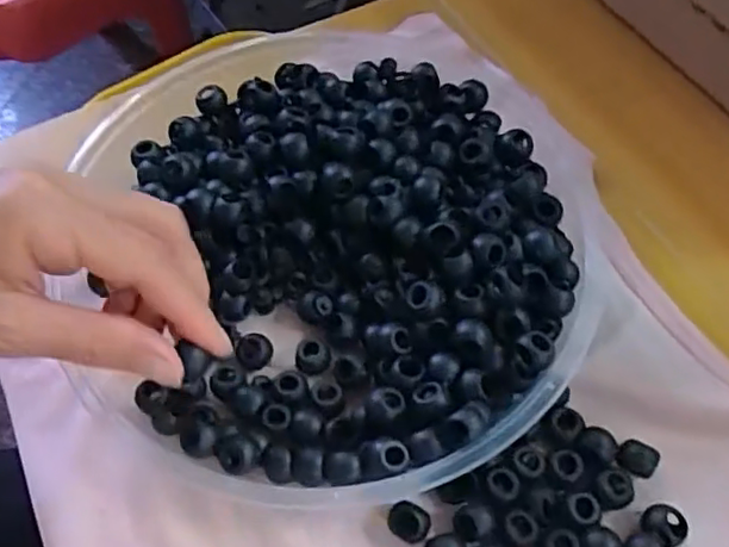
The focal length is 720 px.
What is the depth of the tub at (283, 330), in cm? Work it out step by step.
Endpoints: (68, 169), (593, 169)
True size ≈ 23.3 cm
Apparent size = 593 - 68 = 525 px
Depth = focal length * true size / apparent size = 720 * 23.3 / 525 = 32.0 cm
